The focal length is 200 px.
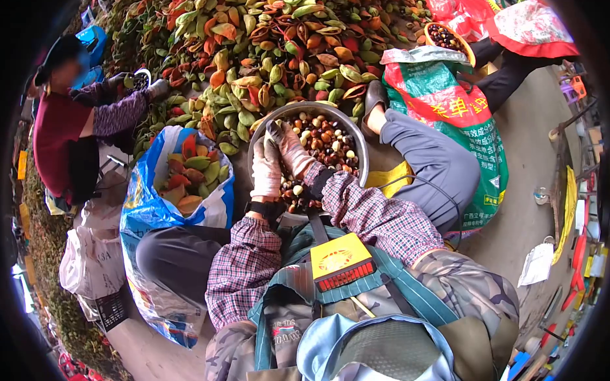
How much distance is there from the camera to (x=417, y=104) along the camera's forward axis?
51.0cm

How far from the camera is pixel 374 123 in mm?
580

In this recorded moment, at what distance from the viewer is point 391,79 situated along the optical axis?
50.9cm

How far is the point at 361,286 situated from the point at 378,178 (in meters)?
0.469

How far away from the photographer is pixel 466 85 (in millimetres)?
423

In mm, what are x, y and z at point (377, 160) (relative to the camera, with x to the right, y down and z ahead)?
(255, -108, 667)

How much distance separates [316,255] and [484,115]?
58.4 centimetres

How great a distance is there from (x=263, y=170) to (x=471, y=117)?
560 mm

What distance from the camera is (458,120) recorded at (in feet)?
1.353

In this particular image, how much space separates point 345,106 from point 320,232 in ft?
1.492

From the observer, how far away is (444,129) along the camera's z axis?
1.621 feet

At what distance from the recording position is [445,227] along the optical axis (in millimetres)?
341

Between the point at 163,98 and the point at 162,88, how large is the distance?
0.047 meters

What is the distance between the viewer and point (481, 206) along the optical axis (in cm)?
44.8

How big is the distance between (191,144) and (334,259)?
0.586 m

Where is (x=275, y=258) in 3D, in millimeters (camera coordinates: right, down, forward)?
(-58, 131, 371)

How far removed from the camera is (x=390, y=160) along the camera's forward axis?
634 mm

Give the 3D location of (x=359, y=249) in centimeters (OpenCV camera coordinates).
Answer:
(8.1, 8.8, 28.3)
